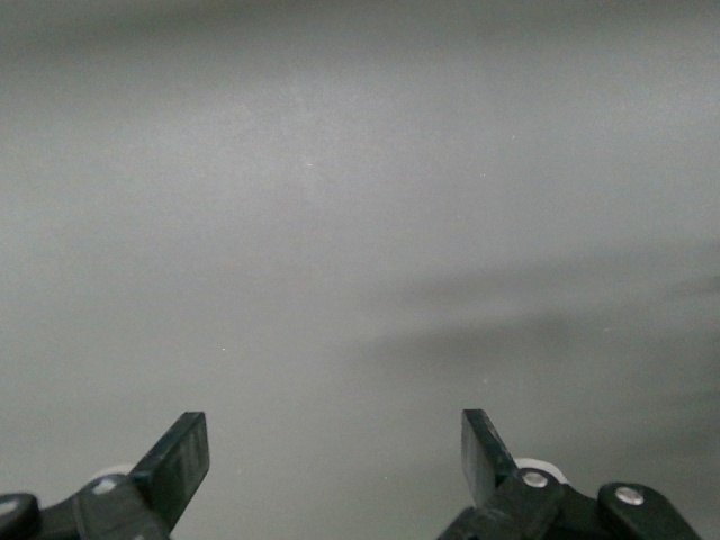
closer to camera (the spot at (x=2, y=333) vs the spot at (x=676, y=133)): spot at (x=676, y=133)
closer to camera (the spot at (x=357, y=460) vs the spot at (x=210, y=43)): spot at (x=210, y=43)
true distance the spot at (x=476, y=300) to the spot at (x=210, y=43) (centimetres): 42.2
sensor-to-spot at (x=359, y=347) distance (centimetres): 53.9
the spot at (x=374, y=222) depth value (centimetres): 51.0
